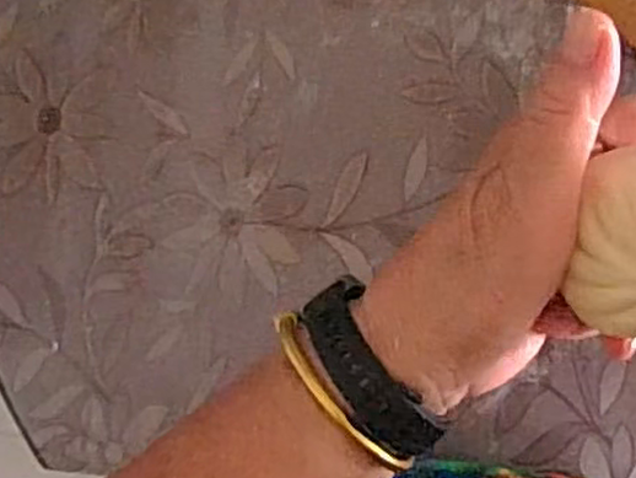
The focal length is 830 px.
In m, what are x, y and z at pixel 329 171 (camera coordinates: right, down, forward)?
(0.008, -0.043, 0.516)

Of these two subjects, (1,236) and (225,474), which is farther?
(1,236)

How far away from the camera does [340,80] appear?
51.4 cm

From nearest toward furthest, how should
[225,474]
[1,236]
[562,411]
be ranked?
[225,474], [562,411], [1,236]

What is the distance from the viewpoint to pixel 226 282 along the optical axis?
0.534 metres

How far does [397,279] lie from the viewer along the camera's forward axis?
26.6 centimetres

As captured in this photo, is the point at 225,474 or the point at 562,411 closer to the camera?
the point at 225,474

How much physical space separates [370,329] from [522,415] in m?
0.266

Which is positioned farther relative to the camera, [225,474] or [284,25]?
[284,25]

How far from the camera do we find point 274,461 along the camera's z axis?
10.41 inches

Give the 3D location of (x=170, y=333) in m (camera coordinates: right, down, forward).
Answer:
(-0.092, 0.058, 0.537)

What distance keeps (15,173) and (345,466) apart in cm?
36.9

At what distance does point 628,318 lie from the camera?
248 mm

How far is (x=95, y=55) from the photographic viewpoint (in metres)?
0.545

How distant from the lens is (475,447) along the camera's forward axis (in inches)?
19.64

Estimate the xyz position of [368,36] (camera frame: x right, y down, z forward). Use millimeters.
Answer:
(32, -128, 511)

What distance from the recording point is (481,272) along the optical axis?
24.4cm

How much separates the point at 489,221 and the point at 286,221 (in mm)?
289

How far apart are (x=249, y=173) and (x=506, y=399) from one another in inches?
8.22

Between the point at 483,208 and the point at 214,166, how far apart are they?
0.310 metres

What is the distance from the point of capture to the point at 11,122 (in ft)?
1.823

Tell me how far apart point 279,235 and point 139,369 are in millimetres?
121

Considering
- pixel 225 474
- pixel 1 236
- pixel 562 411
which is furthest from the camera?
pixel 1 236
